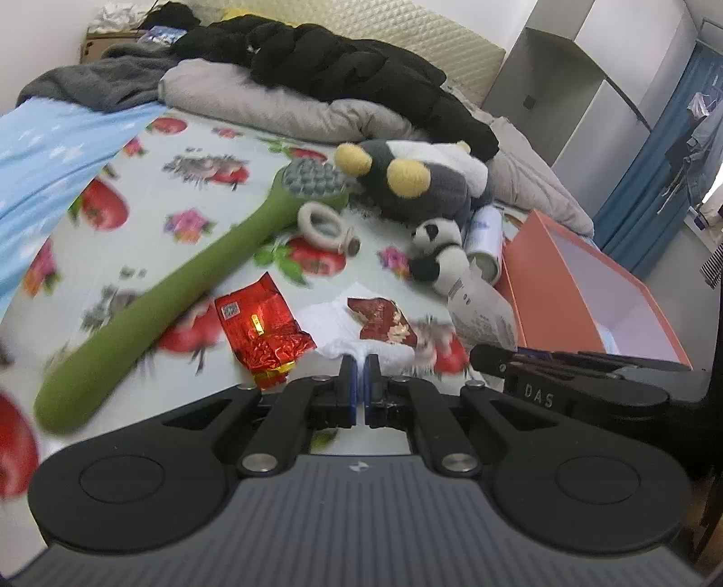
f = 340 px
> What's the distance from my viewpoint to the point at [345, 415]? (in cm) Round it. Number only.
9
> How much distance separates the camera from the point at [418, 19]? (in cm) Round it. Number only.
146
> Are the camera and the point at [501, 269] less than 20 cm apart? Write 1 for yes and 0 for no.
0
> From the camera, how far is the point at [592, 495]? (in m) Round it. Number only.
0.04
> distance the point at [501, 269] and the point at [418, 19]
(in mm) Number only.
1796
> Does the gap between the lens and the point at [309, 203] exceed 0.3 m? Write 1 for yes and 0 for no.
1
